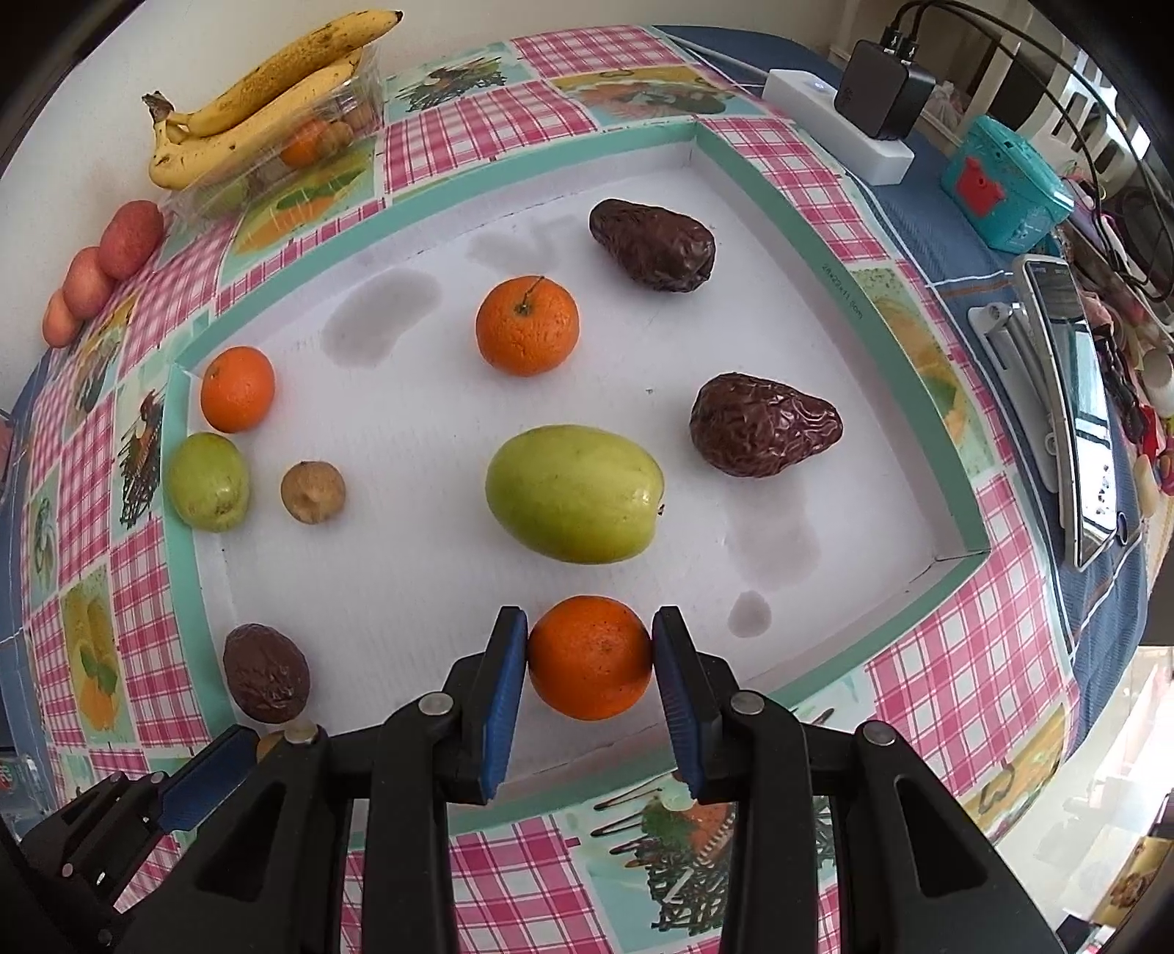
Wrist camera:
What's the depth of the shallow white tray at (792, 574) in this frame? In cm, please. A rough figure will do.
14 centimetres
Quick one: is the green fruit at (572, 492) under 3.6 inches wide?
yes
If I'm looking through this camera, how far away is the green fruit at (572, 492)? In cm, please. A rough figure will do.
11 centimetres
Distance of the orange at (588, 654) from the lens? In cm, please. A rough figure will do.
11 centimetres
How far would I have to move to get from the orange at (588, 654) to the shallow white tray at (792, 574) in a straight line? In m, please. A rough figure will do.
0.08 metres
